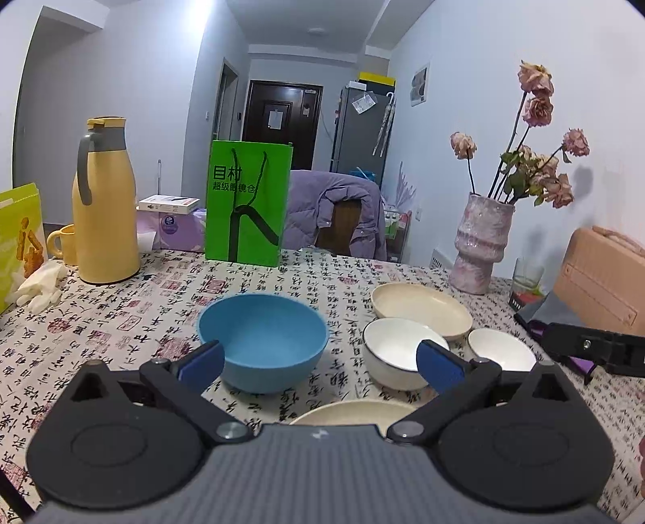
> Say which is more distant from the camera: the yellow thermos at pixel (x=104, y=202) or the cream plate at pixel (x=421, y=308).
cream plate
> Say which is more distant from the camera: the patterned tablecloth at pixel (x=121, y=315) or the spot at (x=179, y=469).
patterned tablecloth at pixel (x=121, y=315)
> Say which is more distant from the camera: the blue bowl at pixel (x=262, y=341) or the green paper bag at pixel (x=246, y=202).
green paper bag
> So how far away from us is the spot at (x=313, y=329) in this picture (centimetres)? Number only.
37.5
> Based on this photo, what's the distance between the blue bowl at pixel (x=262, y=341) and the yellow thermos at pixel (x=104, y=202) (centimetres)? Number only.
38.6
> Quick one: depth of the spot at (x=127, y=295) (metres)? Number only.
0.469
